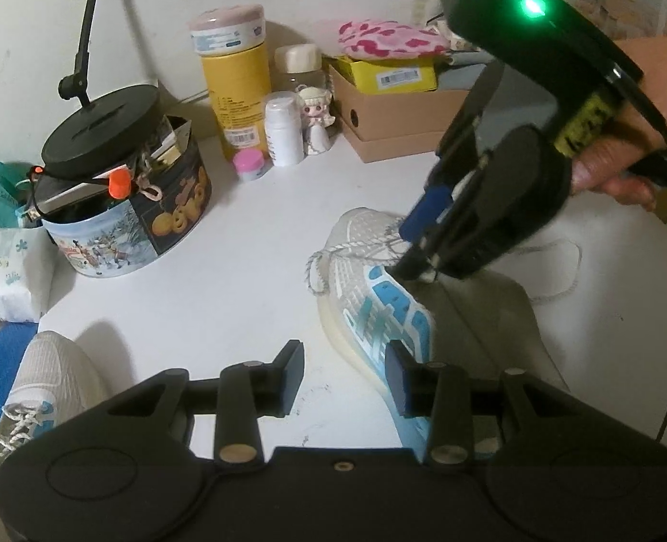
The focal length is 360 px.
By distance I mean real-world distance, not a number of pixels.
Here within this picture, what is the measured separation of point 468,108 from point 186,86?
449 millimetres

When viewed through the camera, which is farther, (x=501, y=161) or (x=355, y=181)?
(x=355, y=181)

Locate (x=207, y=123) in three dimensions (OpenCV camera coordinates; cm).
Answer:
(-20.5, -23.7, 51.5)

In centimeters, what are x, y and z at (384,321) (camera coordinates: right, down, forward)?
(3.3, 3.2, 22.8)

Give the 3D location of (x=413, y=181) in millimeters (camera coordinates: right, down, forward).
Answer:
(101, -113, 434)

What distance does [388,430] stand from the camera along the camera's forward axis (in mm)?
247

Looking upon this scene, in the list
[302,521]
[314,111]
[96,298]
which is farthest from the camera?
[314,111]

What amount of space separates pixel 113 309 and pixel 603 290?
20.89 inches

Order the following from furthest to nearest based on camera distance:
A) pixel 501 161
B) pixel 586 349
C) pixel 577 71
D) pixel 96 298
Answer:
pixel 96 298
pixel 586 349
pixel 501 161
pixel 577 71

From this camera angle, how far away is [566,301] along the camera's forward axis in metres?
0.31

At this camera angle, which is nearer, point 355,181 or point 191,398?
point 191,398

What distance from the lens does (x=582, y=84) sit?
8.6 centimetres

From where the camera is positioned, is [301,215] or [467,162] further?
[301,215]

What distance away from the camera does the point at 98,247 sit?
318mm

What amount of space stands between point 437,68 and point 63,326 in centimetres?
56.1

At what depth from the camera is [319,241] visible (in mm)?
374

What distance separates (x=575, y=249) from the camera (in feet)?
1.15

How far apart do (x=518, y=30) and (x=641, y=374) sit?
0.34 meters

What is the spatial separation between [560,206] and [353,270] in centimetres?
17.6

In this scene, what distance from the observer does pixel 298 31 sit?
45.3 cm

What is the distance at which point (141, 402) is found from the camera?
0.08 metres

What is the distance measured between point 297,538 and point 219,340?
10.99 inches

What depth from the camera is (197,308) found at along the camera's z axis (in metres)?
0.33
